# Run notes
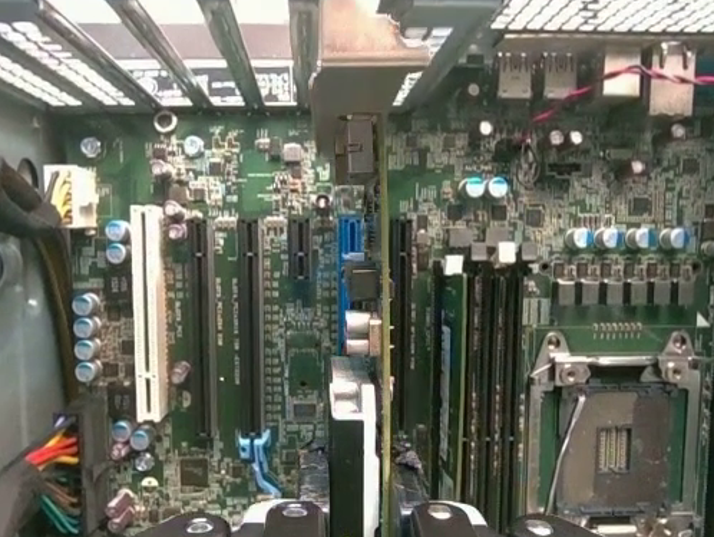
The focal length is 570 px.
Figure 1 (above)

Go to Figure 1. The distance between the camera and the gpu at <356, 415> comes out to 127 millimeters.
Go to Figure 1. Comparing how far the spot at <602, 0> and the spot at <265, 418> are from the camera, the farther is the spot at <265, 418>.
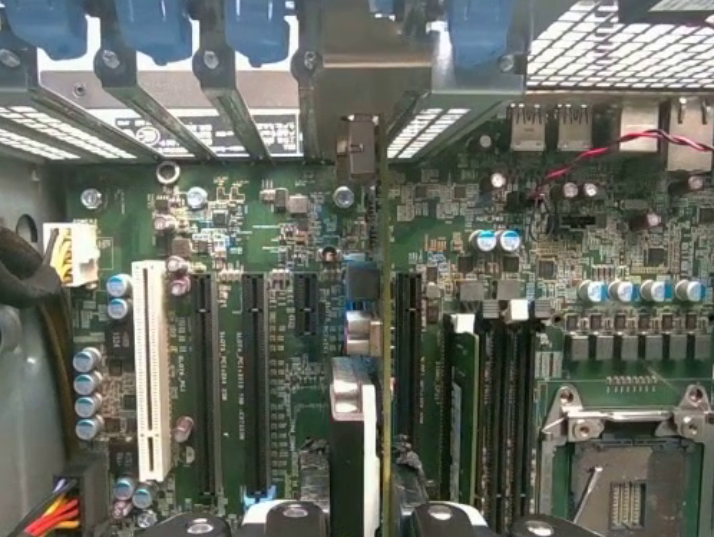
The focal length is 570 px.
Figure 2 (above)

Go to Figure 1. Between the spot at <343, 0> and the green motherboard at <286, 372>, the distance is 153 millimeters.
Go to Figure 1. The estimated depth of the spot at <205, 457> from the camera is 235 millimeters.
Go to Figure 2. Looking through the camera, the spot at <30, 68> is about 113 millimeters away.
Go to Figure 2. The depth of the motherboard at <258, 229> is 225 millimeters.
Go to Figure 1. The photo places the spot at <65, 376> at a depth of 226 millimeters.
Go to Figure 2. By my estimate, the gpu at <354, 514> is 127 millimeters from the camera.
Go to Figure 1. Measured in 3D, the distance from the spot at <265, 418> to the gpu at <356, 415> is 120 millimeters.
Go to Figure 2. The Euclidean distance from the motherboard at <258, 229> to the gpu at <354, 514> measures 128 millimeters.
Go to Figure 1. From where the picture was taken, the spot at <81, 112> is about 223 millimeters away.
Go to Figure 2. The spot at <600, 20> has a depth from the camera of 136 millimeters.
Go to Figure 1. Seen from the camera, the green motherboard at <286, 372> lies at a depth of 236 millimeters.
